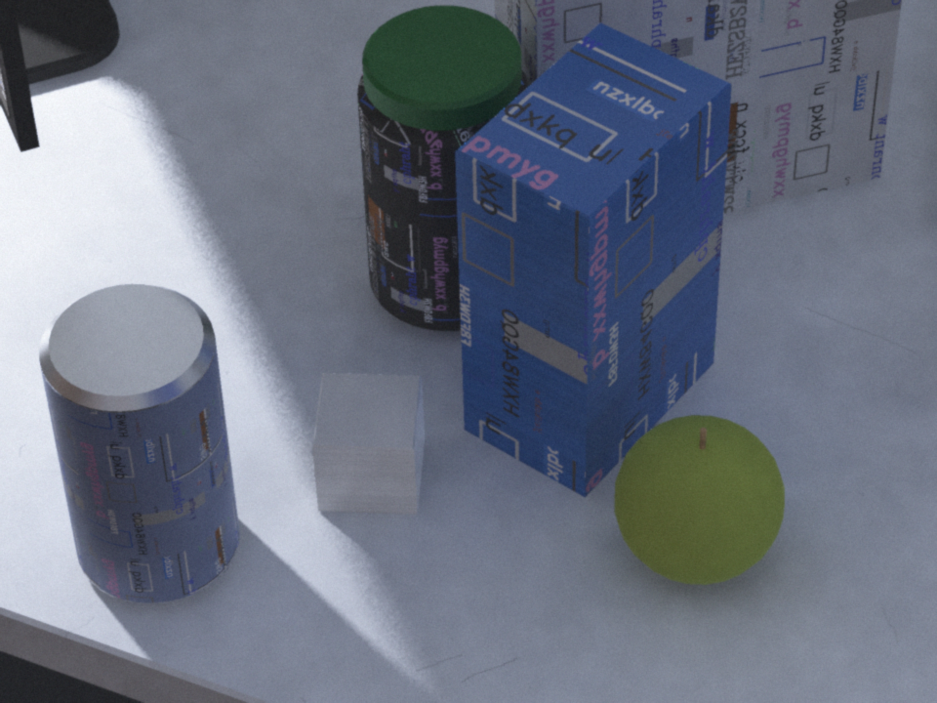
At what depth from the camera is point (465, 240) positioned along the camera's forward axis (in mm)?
1077

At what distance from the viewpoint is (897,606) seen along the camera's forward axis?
1.093 meters

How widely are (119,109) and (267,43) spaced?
8.2 cm

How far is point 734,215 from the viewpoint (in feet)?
4.094

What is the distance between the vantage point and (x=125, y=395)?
1013 mm

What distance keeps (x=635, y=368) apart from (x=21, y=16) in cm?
39.8

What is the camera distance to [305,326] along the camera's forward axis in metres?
1.205

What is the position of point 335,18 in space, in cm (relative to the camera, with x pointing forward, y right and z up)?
(134.9, -6.5, 16.3)

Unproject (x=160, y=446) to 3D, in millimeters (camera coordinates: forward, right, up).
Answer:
(1031, -115, -36)

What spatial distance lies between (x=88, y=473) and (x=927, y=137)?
1.482 ft

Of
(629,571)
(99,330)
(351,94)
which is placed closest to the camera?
(99,330)

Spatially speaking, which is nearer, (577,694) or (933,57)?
(577,694)

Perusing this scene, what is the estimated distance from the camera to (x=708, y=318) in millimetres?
1156

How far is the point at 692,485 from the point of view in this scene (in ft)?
3.481

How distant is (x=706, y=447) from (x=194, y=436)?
197 millimetres

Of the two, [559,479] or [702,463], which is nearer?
[702,463]

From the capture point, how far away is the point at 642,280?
3.555 ft
